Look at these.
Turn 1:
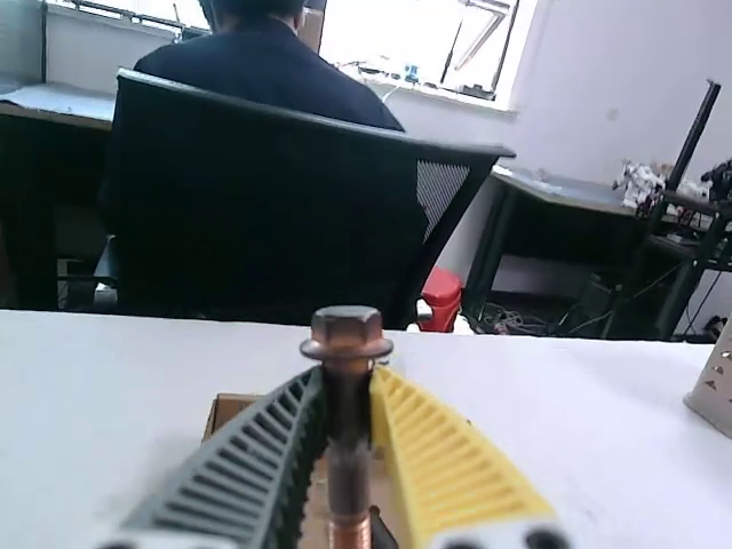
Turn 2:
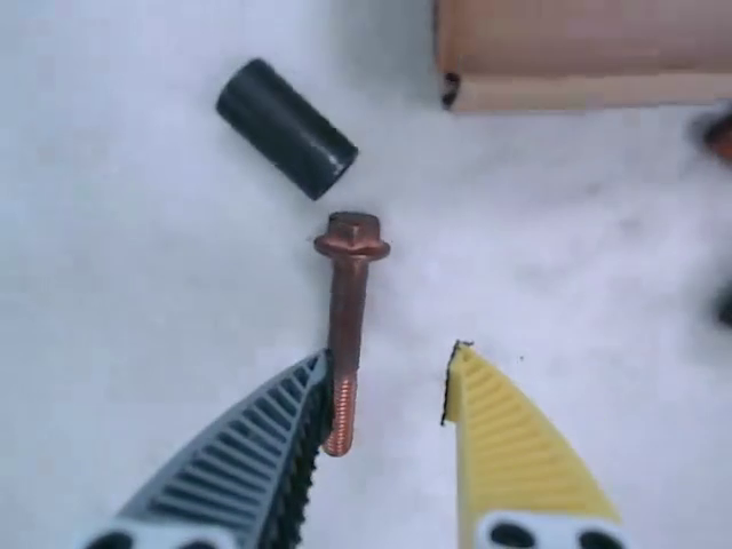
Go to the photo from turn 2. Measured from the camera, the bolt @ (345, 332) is 15.1 centimeters away.
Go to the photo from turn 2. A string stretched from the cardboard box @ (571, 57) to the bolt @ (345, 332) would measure 9.6 centimeters.
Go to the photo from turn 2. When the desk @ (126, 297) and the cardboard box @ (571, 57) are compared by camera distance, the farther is the desk.
